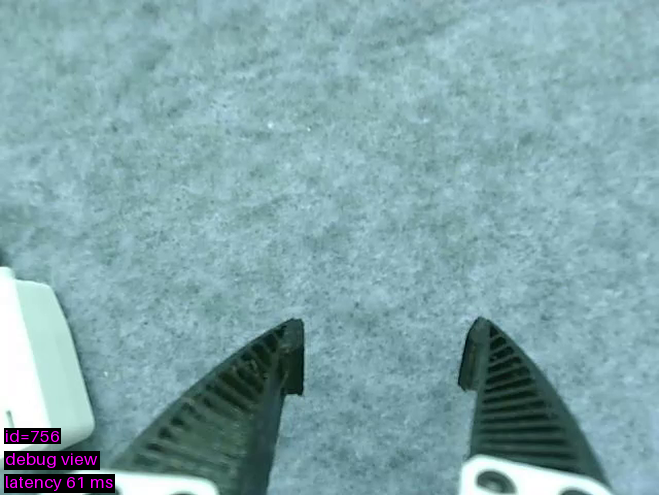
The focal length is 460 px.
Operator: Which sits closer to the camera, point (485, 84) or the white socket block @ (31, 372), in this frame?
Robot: The white socket block @ (31, 372).
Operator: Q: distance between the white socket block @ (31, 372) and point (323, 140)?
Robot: roughly 10.4 cm
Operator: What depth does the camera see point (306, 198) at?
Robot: Approximately 14.4 cm.
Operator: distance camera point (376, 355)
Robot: That's 13.7 cm.
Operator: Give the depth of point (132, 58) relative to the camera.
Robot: Roughly 15.3 cm from the viewpoint.
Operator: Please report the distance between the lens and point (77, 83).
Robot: Approximately 15.4 cm.
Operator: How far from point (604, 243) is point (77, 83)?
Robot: Straight line: 17.4 cm.
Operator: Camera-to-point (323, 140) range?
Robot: Approximately 14.5 cm.
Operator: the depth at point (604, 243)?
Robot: Somewhere near 13.6 cm.
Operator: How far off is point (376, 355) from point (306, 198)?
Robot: Roughly 5.2 cm.
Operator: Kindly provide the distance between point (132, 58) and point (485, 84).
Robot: 11.4 cm
